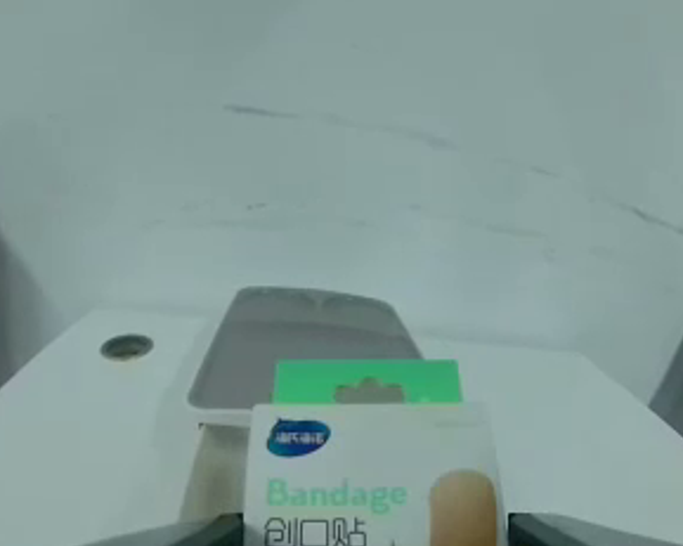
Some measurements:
Determine whether point (213, 410) is located at a distance greater than 37 cm from the camera.
No.
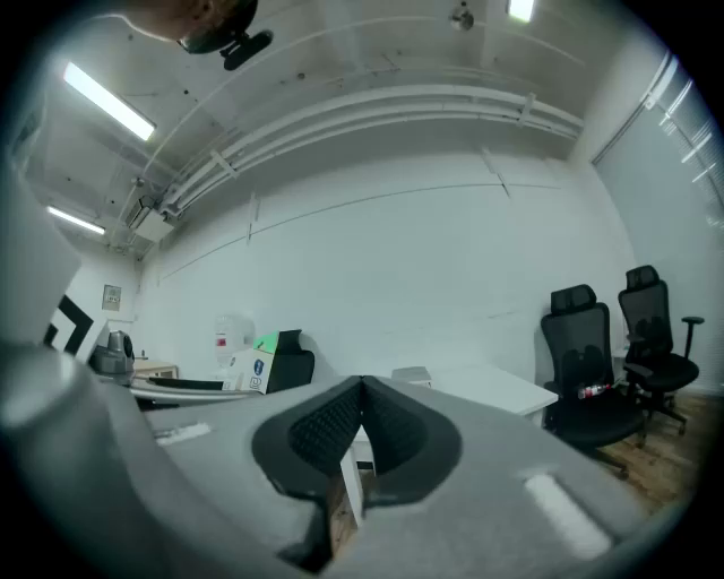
Determine whether point (428, 291) is located at a distance greater than 200 cm from the camera.
No.
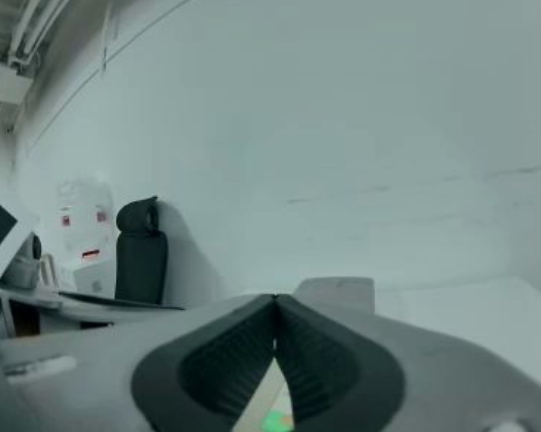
Determine whether point (188, 215) is located at a distance greater than 40 cm from the camera.
Yes.
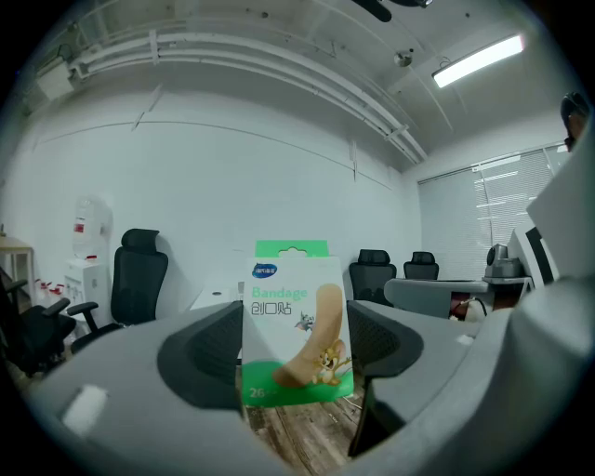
Determine whether point (183, 206) is located at a distance greater than 200 cm from the camera.
No.
